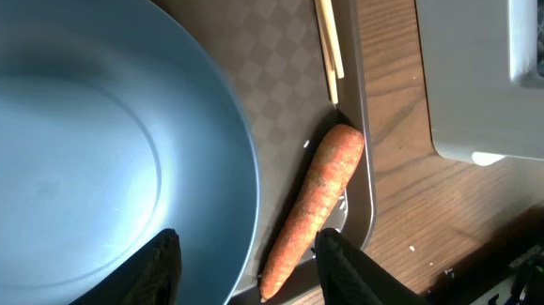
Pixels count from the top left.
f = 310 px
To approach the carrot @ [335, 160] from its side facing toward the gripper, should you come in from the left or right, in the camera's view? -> Left
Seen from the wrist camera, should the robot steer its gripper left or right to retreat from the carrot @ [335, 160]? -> Left
